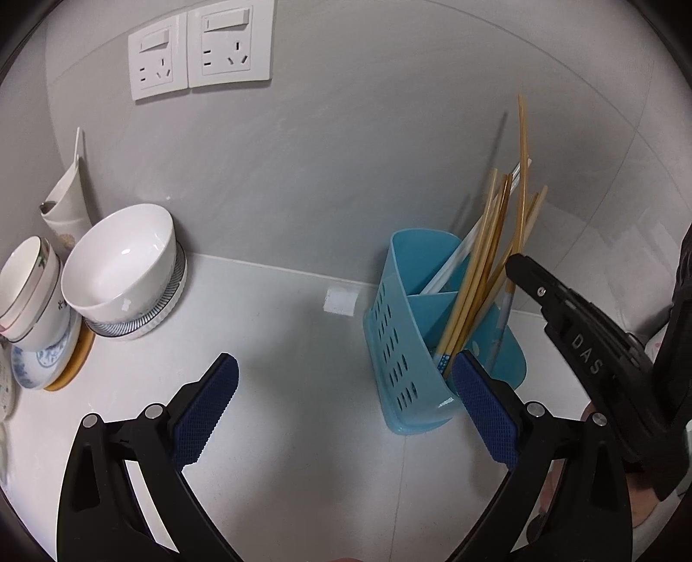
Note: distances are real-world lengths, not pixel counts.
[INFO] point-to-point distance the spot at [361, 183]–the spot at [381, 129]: 6.3 cm.
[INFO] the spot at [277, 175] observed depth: 25.8 cm.
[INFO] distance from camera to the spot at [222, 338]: 28.8 cm.
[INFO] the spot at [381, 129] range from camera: 21.2 cm.
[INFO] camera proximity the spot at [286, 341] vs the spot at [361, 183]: The spot at [361, 183].
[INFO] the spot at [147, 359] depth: 25.0 cm.
